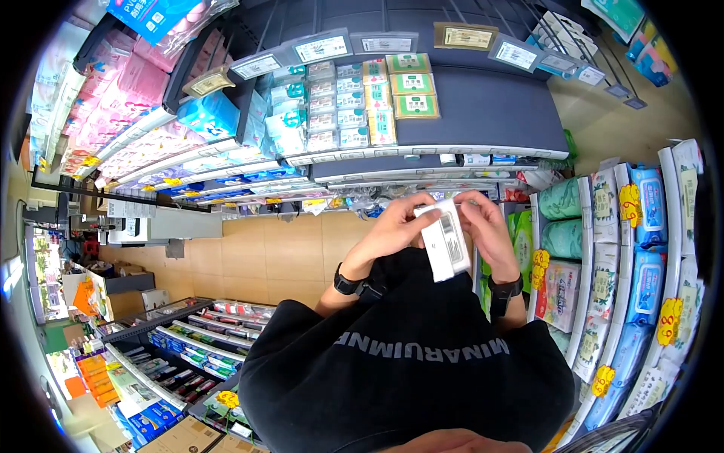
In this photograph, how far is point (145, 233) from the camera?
1018 mm

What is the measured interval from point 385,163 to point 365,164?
0.235 ft

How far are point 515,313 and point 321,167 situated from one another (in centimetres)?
74.7

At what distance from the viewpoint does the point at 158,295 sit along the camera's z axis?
5.759ft

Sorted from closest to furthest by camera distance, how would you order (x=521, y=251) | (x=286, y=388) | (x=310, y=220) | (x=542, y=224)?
(x=286, y=388)
(x=542, y=224)
(x=521, y=251)
(x=310, y=220)

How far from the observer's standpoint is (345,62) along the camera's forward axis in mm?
585

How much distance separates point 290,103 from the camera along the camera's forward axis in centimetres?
55.3

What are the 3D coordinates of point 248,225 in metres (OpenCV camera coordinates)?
(-0.899, -0.005, 1.778)

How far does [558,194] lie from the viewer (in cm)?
60.0

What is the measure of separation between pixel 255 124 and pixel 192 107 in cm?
19.3

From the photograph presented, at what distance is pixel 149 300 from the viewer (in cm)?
158.8

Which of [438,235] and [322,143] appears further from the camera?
[322,143]

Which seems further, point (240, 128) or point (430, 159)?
point (430, 159)

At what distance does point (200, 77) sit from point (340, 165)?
0.605 m

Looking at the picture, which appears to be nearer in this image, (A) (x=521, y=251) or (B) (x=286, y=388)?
(B) (x=286, y=388)

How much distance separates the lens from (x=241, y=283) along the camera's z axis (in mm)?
1784

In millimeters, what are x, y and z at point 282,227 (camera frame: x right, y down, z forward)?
(-567, 13, 1711)

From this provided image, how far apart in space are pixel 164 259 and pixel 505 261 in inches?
112.66

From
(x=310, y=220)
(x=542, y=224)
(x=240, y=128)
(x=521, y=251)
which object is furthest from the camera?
(x=310, y=220)

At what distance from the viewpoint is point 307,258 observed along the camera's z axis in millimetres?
1750

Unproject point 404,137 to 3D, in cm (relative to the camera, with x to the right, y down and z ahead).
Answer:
(12.0, -22.9, 56.7)

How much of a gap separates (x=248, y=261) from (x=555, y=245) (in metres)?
1.979

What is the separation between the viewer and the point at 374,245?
0.355 m
